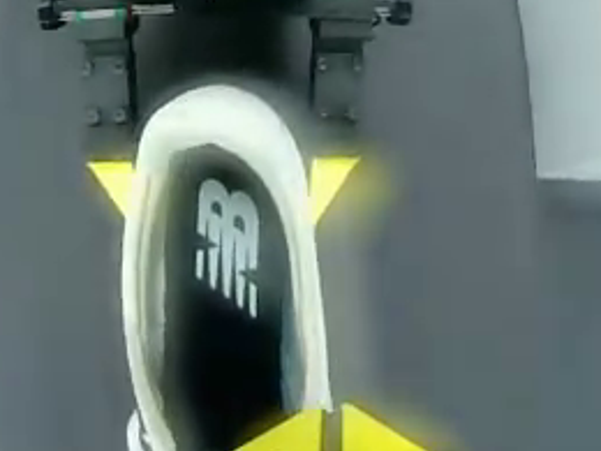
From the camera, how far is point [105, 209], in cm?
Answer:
25.5 cm.
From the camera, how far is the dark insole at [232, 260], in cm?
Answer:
22.0 cm.
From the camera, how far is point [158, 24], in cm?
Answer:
25.7 cm.
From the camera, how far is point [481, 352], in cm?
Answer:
26.6 cm.
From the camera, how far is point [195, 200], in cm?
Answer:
21.7 cm.
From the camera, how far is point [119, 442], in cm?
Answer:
25.3 cm.
